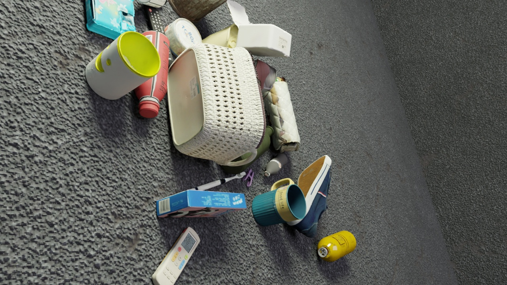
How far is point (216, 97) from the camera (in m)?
0.671
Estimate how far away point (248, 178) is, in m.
0.884
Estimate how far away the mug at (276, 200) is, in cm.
87.8
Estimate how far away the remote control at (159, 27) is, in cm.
79.3
